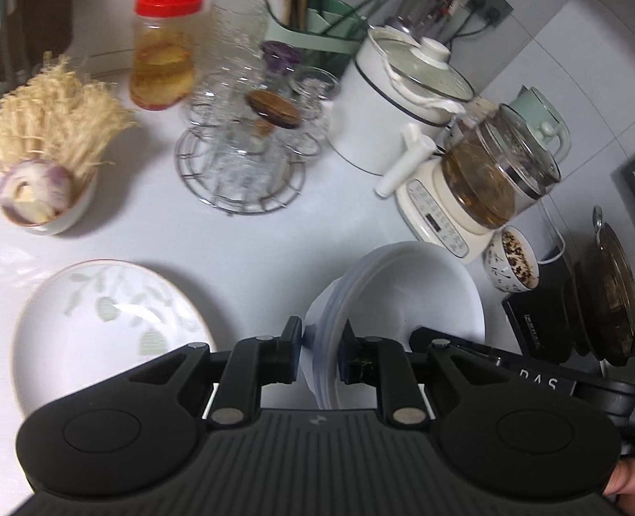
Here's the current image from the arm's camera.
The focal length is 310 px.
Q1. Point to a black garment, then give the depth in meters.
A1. no black garment in this image

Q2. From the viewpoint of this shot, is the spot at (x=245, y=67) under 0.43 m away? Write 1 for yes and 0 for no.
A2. 1

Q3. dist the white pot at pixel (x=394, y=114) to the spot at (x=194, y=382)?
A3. roughly 0.384 m

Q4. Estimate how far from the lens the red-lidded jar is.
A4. roughly 0.311 m

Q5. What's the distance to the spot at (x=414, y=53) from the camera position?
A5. roughly 0.338 m

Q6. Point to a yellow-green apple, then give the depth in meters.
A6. can't see any yellow-green apple

